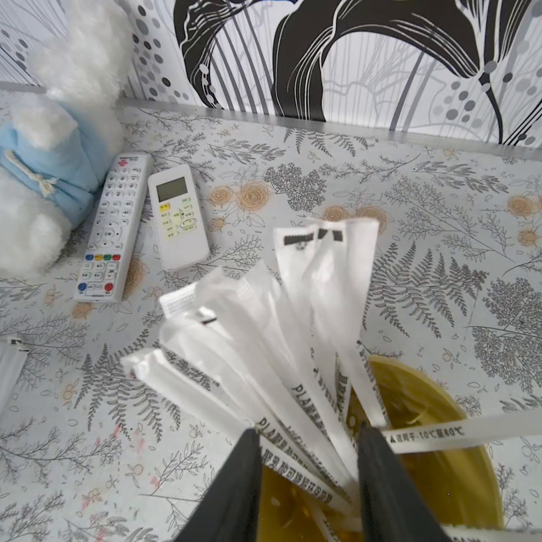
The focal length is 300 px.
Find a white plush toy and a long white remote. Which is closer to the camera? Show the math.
White plush toy: at (14, 193), depth ≈ 29.5 cm
Long white remote: at (101, 279), depth ≈ 33.1 cm
Depths: 29.5 < 33.1
Closer to the camera: white plush toy
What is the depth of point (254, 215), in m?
0.369
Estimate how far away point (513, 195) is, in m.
0.357
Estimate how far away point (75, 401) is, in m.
0.304
